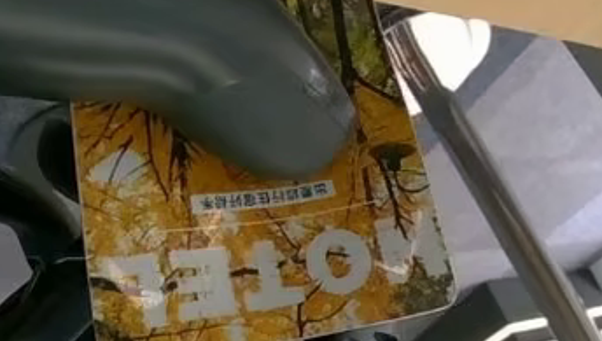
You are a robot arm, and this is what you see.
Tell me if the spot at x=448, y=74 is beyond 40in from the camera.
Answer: Yes.
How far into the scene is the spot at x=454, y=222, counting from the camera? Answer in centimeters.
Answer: About 255.8cm.
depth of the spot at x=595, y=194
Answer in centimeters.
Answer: About 281.9cm.
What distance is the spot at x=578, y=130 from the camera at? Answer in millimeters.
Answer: About 2263mm.
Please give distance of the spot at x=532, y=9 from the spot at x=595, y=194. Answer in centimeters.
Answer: About 263.9cm.
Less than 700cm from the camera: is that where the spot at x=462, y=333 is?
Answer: Yes.
